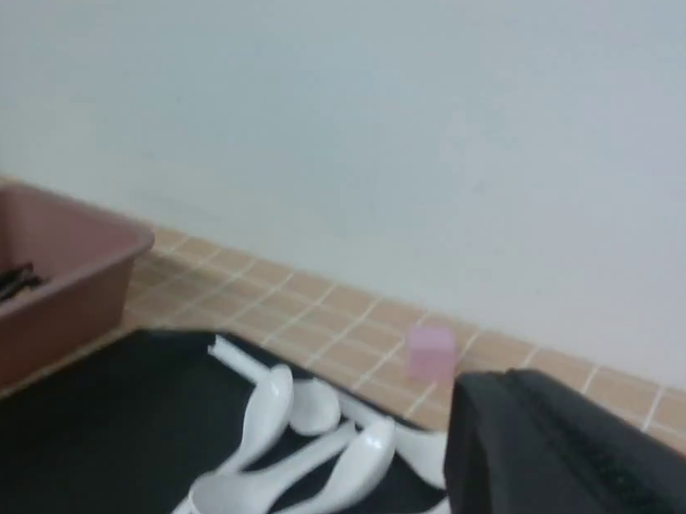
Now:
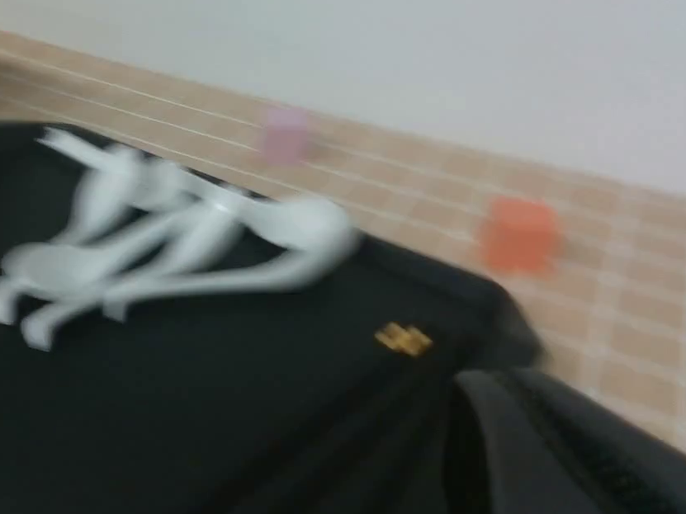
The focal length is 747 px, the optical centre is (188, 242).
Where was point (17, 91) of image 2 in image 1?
[183, 291]
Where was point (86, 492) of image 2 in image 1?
out of view
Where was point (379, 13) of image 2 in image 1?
[529, 237]
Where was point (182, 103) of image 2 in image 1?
[334, 309]
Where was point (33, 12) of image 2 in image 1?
[196, 212]
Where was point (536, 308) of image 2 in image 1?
out of view
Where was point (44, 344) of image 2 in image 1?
out of view
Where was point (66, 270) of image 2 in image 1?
[234, 496]
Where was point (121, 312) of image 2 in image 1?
out of view
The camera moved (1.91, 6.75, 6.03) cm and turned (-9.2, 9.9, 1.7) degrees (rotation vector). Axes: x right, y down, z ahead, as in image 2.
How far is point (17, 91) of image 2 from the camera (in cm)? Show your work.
Same point in image 1: (183, 291)
Lens distortion: small
Without the rotation = (183, 291) rotated by (9.2, -9.9, -1.7) degrees = (52, 172)
Disparity in y = 172 - 91 = 81 px
Pixels from centre = 172 - 242 = -70 px
Depth = (focal length * move down - pixels from centre * move ahead) / disparity = (747 * 6.75 - (-70) * 6.03) / 81 = (5042.25 - (-422.1)) / 81 = 5464.35 / 81 = 67.5 cm
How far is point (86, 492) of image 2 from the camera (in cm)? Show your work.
Same point in image 1: out of view, so can't triangulate
Depth by eye ~ 32.5 cm
